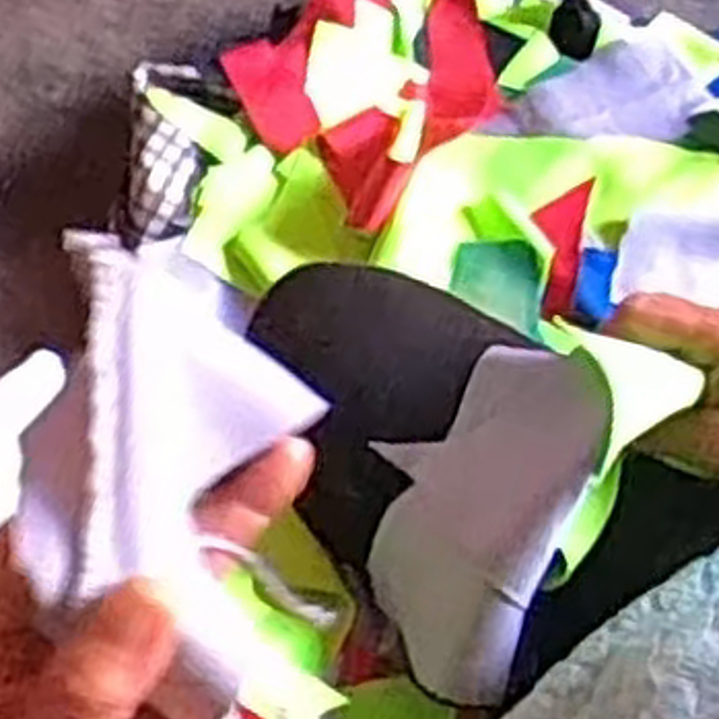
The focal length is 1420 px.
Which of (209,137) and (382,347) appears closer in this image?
(382,347)

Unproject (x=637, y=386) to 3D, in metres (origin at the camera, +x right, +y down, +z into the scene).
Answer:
(0.107, 0.010, 0.549)

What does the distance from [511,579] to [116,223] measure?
22.52 inches

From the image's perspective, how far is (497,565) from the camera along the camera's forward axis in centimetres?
56.4

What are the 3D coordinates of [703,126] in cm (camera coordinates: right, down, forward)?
(25.3, -17.2, 104.8)

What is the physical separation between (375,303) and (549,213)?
387mm

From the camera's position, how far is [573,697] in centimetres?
53.3

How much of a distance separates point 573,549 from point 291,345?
6.99 inches

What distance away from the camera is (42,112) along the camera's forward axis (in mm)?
1205

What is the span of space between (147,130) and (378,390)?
0.451 m

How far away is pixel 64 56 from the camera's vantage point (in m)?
1.205

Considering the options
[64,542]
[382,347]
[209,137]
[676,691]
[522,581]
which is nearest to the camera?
[64,542]

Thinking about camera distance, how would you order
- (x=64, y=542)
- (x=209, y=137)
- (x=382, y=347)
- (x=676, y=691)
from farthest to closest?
(x=209, y=137), (x=382, y=347), (x=676, y=691), (x=64, y=542)

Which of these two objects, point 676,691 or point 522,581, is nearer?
point 676,691

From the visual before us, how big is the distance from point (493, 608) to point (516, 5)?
2.171 feet

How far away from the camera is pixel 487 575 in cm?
56.9

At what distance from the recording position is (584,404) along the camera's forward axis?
54.2 centimetres

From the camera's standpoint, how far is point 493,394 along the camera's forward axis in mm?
565

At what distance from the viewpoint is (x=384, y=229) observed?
1.020 metres

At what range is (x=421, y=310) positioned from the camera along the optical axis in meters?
0.664

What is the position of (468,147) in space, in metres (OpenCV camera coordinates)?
(0.081, -0.159, 1.062)

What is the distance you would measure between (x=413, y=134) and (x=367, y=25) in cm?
10.6
